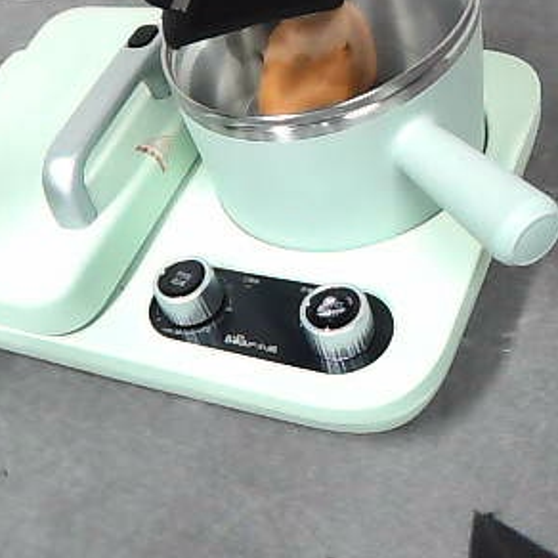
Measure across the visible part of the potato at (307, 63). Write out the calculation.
Physical span ≈ 6.5 cm
Opposite edges: (258, 80), (376, 40)
Span in pixels = sqrt((376 - 258)^2 + (80 - 40)^2) = 125 px
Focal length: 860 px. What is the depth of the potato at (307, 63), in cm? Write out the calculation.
Distance = focal length * physical span / span in pixels = 860 * 6.5 / 125 = 44.7 cm
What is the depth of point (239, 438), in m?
0.468
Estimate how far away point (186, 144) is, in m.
0.519
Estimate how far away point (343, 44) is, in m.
0.424
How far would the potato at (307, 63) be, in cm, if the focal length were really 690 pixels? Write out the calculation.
Distance = focal length * physical span / span in pixels = 690 * 6.5 / 125 = 35.9 cm
